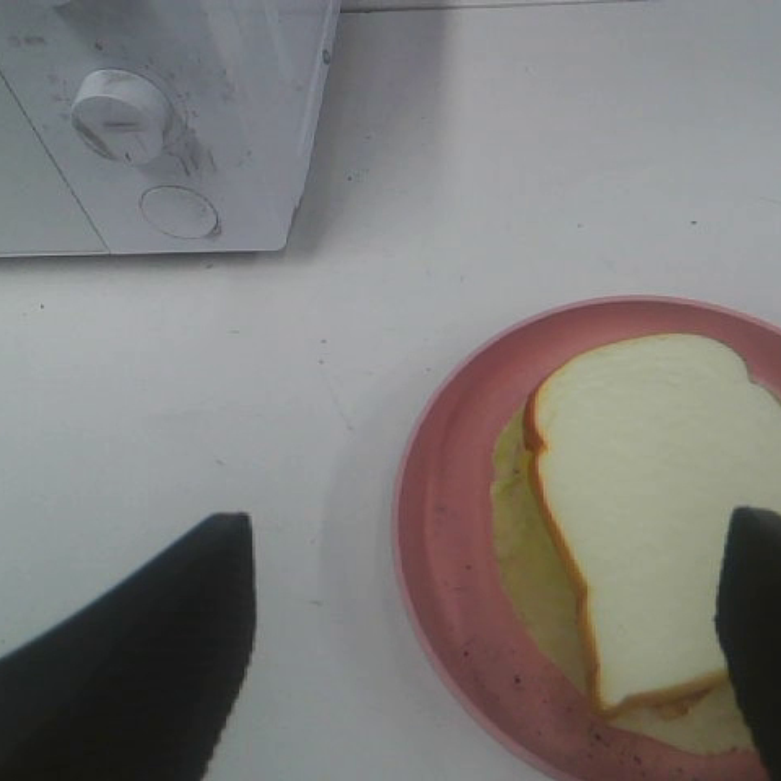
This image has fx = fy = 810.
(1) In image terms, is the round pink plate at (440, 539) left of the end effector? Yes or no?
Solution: Yes.
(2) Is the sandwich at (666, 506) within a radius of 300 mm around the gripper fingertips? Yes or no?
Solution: Yes.
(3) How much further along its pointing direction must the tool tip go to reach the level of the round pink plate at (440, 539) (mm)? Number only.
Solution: 183
